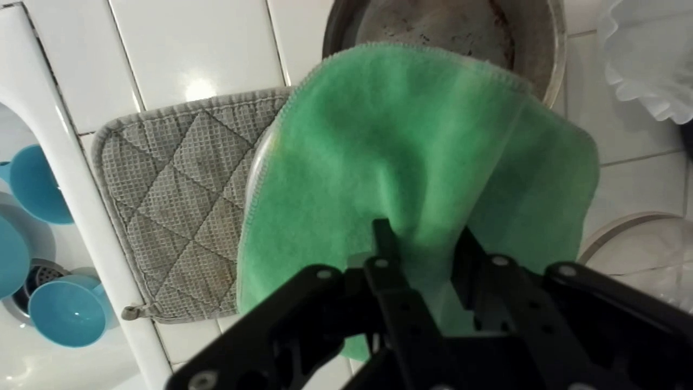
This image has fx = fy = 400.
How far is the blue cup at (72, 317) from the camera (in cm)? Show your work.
Physical span ≈ 9.7 cm
Edge pixels: (57, 279), (84, 346)
Span in pixels = √((84 - 57)² + (346 - 279)²) = 72 px
Depth = focal length · physical span / span in pixels = 400 · 9.7 / 72 = 53.9 cm
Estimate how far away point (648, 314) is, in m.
0.099
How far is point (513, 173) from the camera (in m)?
0.155
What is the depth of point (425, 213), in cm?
14.5
